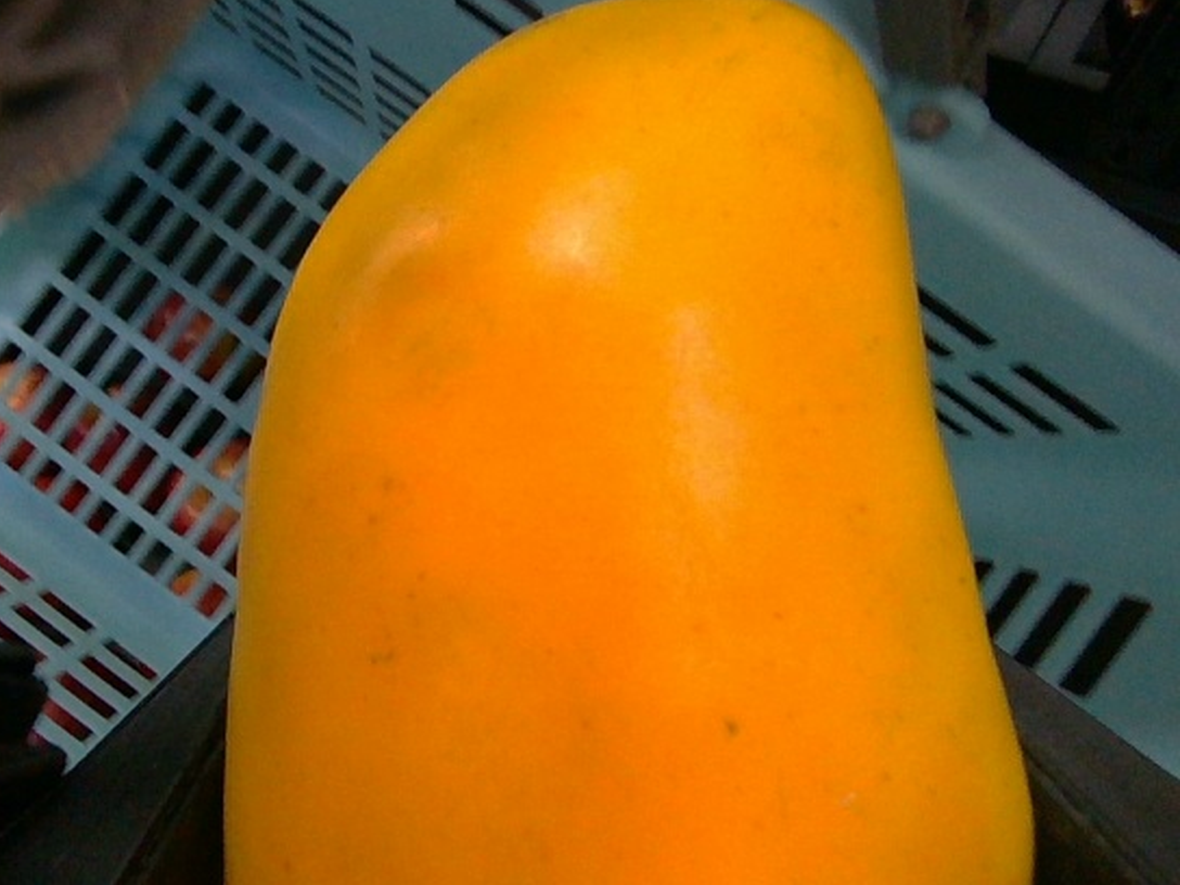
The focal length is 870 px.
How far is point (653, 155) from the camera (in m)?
0.064
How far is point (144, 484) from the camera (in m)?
0.340
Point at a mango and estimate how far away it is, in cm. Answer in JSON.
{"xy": [608, 591], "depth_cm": 5.9}
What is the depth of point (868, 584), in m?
0.061
